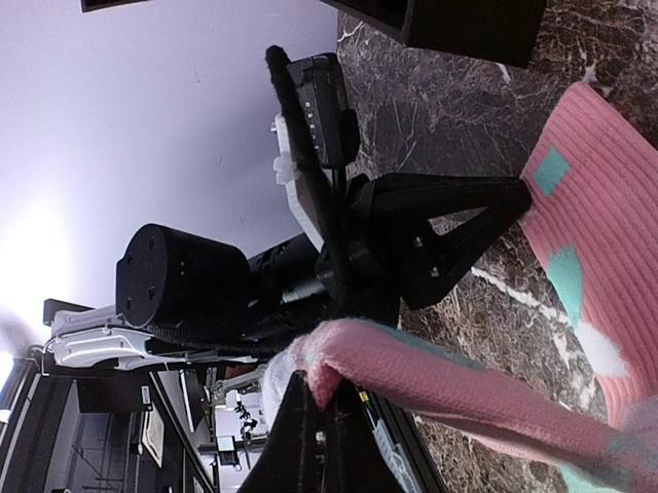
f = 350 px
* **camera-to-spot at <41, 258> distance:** 57.1 cm
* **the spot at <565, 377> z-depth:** 14.4 cm
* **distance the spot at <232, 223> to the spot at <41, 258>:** 42.4 cm
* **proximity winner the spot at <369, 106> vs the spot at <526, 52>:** The spot at <526, 52>
